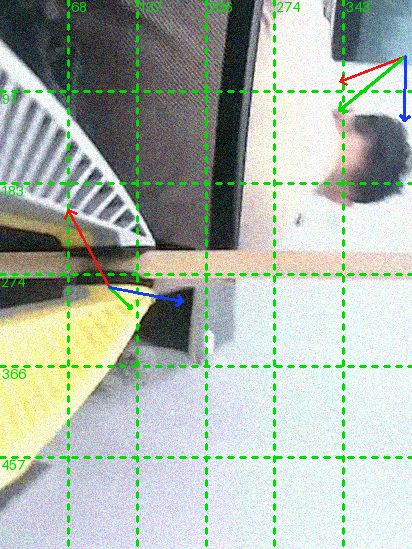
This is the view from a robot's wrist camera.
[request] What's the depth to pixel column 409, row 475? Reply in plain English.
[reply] About 174.4 centimeters from the camera.
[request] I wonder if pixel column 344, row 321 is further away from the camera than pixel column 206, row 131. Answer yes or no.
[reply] yes
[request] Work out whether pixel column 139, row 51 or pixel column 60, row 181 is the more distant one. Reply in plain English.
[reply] My answer is pixel column 139, row 51.
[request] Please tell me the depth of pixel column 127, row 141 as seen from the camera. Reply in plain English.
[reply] Around 73.7 centimeters.
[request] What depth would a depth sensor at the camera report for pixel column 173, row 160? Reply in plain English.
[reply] I'd estimate 72.6 centimeters.
